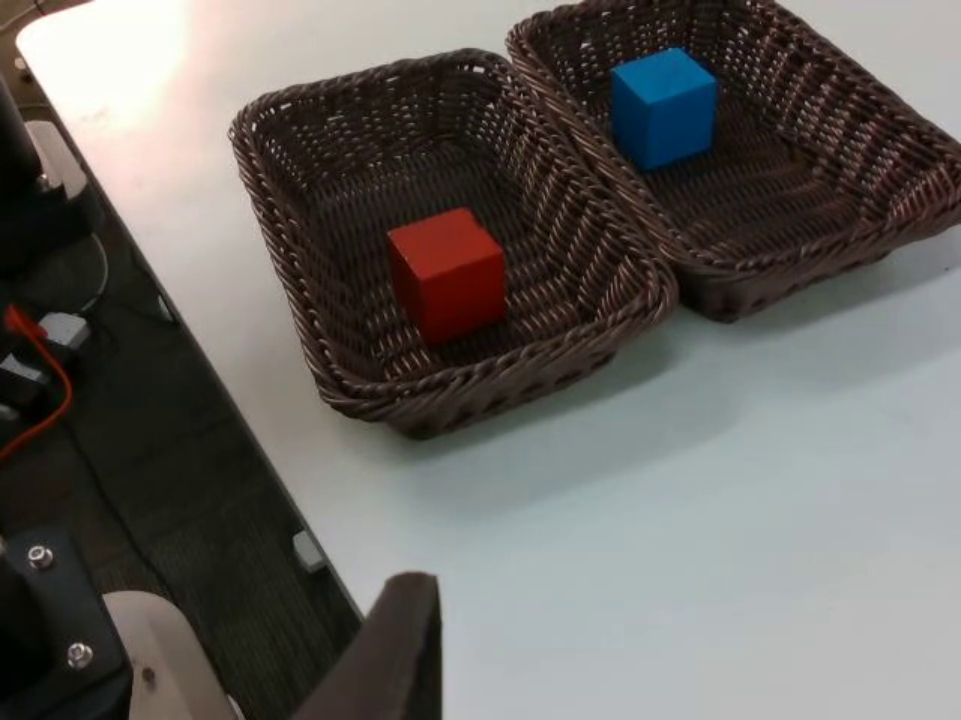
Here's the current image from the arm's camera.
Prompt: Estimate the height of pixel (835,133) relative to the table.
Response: Relative to the table, the height of pixel (835,133) is 3.5 cm.

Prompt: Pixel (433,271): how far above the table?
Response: Pixel (433,271) is 5.9 cm above the table.

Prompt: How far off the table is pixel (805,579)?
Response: Measured up from the table, pixel (805,579) is at 0.0 cm.

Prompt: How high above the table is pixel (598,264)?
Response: Measured up from the table, pixel (598,264) is at 3.6 cm.

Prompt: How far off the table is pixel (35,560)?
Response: Relative to the table, the height of pixel (35,560) is 7.5 cm.

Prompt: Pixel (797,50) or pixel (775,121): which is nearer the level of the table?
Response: Of pixel (797,50) and pixel (775,121), pixel (775,121) is lower.

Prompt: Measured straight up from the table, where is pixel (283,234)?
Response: Pixel (283,234) is 5.7 cm above the table.

